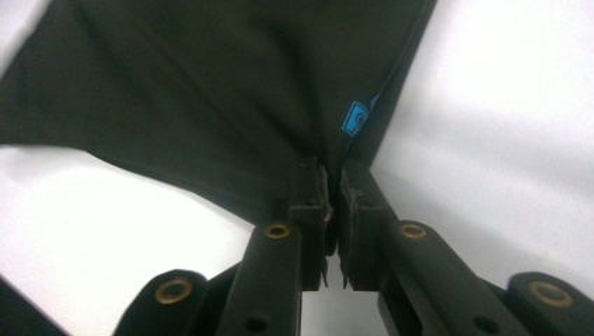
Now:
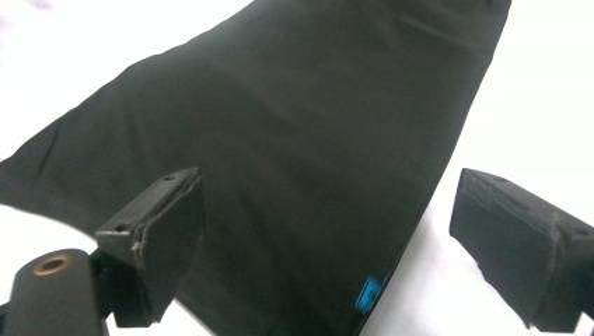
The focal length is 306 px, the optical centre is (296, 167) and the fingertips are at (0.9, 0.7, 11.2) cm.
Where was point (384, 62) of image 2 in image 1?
out of view
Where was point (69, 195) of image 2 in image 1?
[61, 120]
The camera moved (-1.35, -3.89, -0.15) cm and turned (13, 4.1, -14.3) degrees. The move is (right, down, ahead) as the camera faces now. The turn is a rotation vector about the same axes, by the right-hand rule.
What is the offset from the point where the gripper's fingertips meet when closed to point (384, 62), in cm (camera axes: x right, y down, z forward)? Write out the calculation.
Same point in image 1: out of view, so can't triangulate
Depth ≈ 20.6 cm
Right of the camera = (x − centre x) × depth ÷ focal length = (384 − 296) × 20.6 ÷ 306 = 5.9 cm
Down from the camera = (y − centre y) × depth ÷ focal length = (62 − 167) × 20.6 ÷ 306 = -7.1 cm
Offset = (right, down, depth) − fingertips = (5.9, -7.1, 20.6) − (0.9, 0.7, 11.2) = (5.0, -7.8, 9.4) cm
Is that point where the fingertips would close? no
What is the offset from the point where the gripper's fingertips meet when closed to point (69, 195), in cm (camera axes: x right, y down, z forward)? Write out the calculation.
Same point in image 1: (61, 120)
Lens distortion: small
Corrected for the turn = (61, 120) rotated by (-13, -4.1, 14.3) degrees = (44, 128)
Shift in y = 128 − 195 = -67 px
Pixels from centre = 128 − 167 = -39 px
Depth = (focal length × move down − pixels from centre × move ahead) ÷ shift = (306 × (-3.89) − (-39) × (-0.15)) ÷ (-67) = (-1190.34 − 5.85) ÷ (-67) = -1196.19 ÷ (-67) = 17.9 cm
Right of the camera ≈ -13.5 cm
Down from the camera ≈ 1.6 cm
Offset = (right, down, depth) − fingertips = (-13.5, 1.6, 17.9) − (0.9, 0.7, 11.2) = (-14.4, 0.9, 6.7) cm
Is that point where the fingertips would close? no
